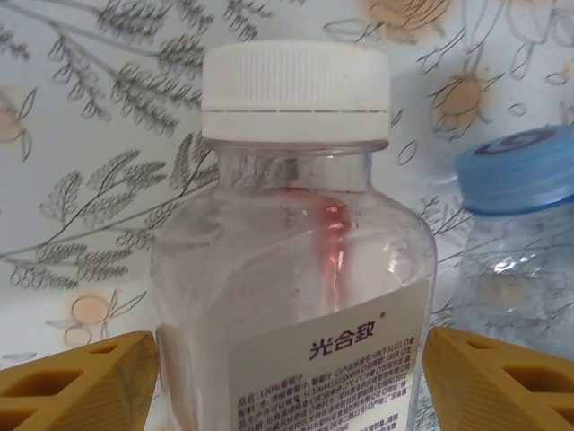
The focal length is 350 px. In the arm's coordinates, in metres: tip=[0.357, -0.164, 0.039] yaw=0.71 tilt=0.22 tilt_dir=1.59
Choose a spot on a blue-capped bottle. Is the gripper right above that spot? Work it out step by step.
Blue-capped bottle: at (521, 233)
Spot straight below the gripper: (290, 347)
Gap right in the image ≈ 0.091 m
Gap up in the image ≈ 0.014 m
Image right, in the arm's axes = (cos(yaw), sin(yaw)) = (cos(0.71), sin(0.71)) = (0.758, 0.652)
Image up, in the arm's axes = (-sin(yaw), cos(yaw)) = (-0.652, 0.758)
Move = gap right × image right + gap up × image up = 0.091 × (0.758, 0.652) + 0.014 × (-0.652, 0.758) = (0.060, 0.070) m
New position = tip + move = (0.357, -0.164) + (0.060, 0.070) = (0.417, -0.094) m
Length of the move = √(0.060² + 0.070²) = 0.092 m
Lined up (within 0.02 m)? 0.092 ≥ 0.02, so no
